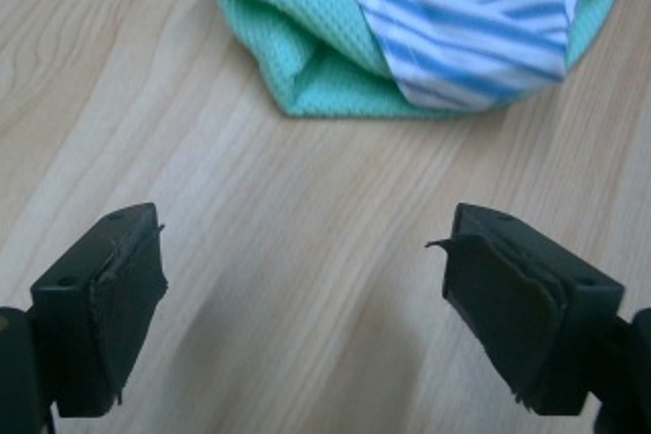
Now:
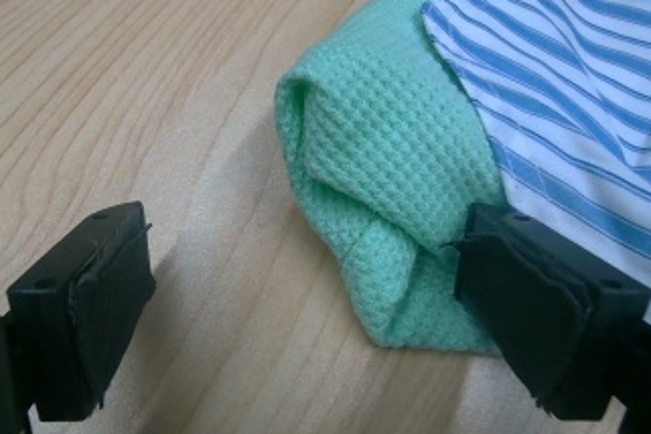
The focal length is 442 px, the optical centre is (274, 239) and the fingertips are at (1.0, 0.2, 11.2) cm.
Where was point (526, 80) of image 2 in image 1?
out of view
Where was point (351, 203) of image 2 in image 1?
[261, 7]
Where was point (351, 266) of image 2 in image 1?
[264, 57]
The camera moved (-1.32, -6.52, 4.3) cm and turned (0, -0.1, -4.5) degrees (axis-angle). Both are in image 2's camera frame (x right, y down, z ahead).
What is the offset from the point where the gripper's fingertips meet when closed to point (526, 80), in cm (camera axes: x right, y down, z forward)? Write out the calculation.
In image 1: out of view, so can't triangulate
Depth ≈ 11.0 cm
Right of the camera = (x - centre x) * depth / focal length = (526 - 274) * 11.0 / 442 = 6.3 cm
Down from the camera = (y - centre y) * depth / focal length = (80 - 239) * 11.0 / 442 = -4.0 cm
Offset = (right, down, depth) - fingertips = (6.3, -4.0, 11.0) - (1.0, 0.2, 11.2) = (5.3, -4.2, -0.2) cm
Would the fingertips close on that exact spot? no
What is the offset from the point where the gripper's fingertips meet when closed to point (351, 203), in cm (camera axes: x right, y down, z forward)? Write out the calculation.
In image 1: (261, 7)
Lens distortion: small
Corrected for the turn = (261, 7) rotated by (0, 0.1, 4.5) degrees = (280, 7)
Shift in y = 7 - 203 = -196 px
Pixels from centre = 7 - 239 = -232 px
Depth = (focal length * move down - pixels from centre * move ahead) / shift = (442 * (-6.52) - (-232) * 4.3) / (-196) = (-2881.84 - (-997.6)) / (-196) = -1884.24 / (-196) = 9.6 cm
Right of the camera = (x - centre x) * depth / focal length = (351 - 274) * 9.6 / 442 = 1.7 cm
Down from the camera = (y - centre y) * depth / focal length = (203 - 239) * 9.6 / 442 = -0.8 cm
Offset = (right, down, depth) - fingertips = (1.7, -0.8, 9.6) - (1.0, 0.2, 11.2) = (0.7, -1.0, -1.6) cm
Would the fingertips close on that exact spot? maybe
